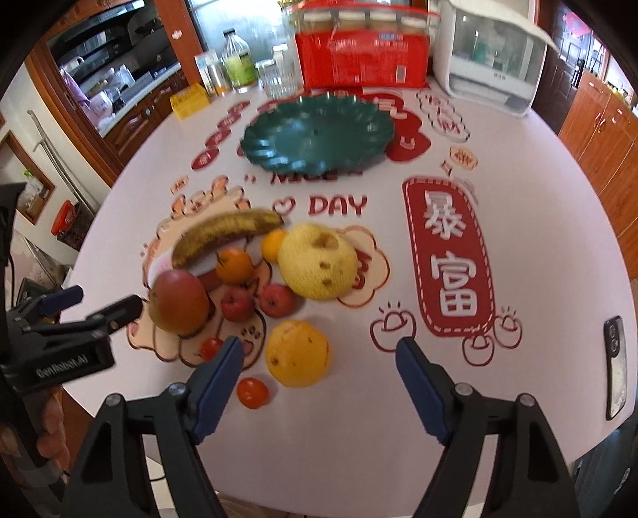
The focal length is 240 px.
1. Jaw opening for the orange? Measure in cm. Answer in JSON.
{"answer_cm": 5.1}
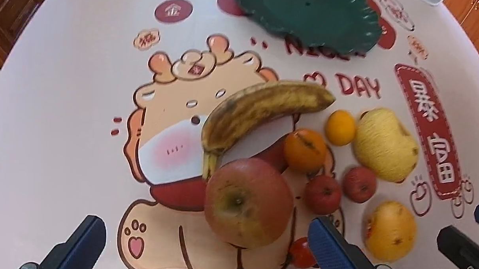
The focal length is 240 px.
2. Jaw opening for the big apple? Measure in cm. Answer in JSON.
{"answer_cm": 6.1}
